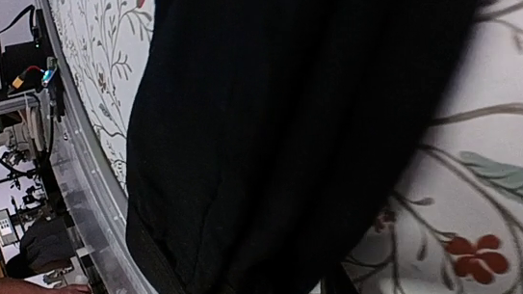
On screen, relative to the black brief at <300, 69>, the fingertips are lower.
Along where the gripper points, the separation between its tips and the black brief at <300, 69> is 0.4 inches.
